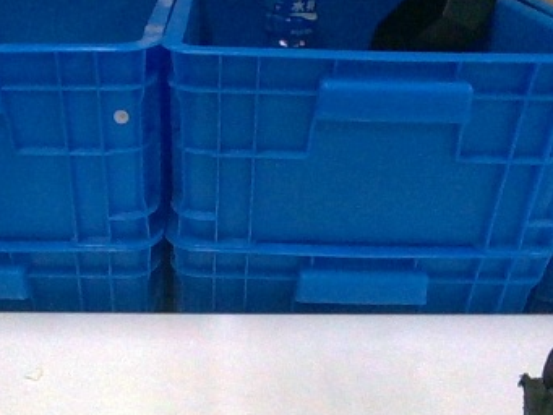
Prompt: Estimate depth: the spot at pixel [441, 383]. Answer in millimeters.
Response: About 471 millimeters

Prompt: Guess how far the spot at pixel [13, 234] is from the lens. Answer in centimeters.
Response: About 48.8 centimeters

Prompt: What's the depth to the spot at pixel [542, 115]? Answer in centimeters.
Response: About 48.5 centimeters

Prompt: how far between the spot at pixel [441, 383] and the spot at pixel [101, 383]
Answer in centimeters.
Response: About 23.8 centimeters

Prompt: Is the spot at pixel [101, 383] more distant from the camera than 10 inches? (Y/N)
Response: Y

